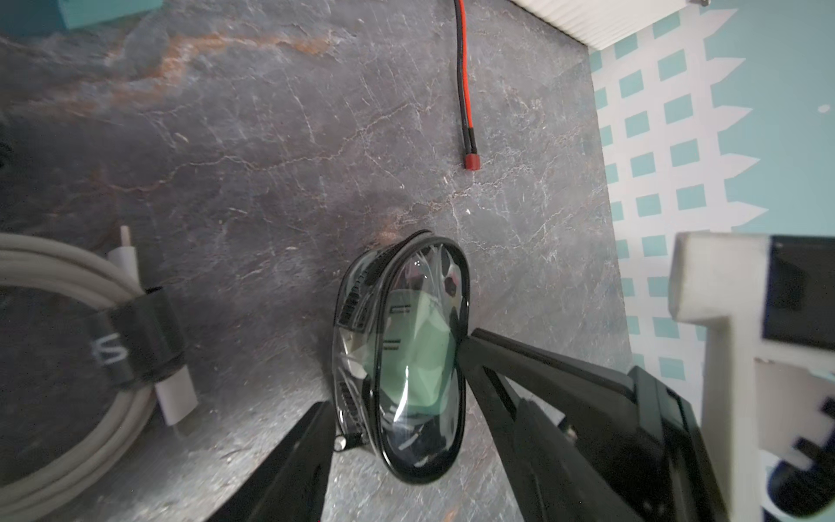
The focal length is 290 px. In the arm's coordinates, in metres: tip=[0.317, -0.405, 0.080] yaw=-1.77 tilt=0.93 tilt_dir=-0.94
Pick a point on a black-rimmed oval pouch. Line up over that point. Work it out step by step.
Black-rimmed oval pouch: at (381, 394)
Where the gripper would land: (369, 397)
Error right in the picture: about 0.004 m
Error up in the picture: about 0.001 m
Picture right, in the arm's axes = (cos(yaw), sin(yaw)) = (cos(-1.77), sin(-1.77)) = (-0.198, -0.980)
Picture up, in the arm's axes = (-sin(yaw), cos(yaw)) = (0.980, -0.198)
Move = error right * picture right + error up * picture up = 0.004 * (-0.198, -0.980) + 0.001 * (0.980, -0.198) = (0.000, -0.004) m
Target = tip + move = (0.317, -0.405) + (0.000, -0.004) = (0.317, -0.409) m
Distance to move = sqrt(0.000^2 + (-0.004)^2) = 0.004 m
Lined up to begin with (within 0.02 m)? 0.004 < 0.02, so yes
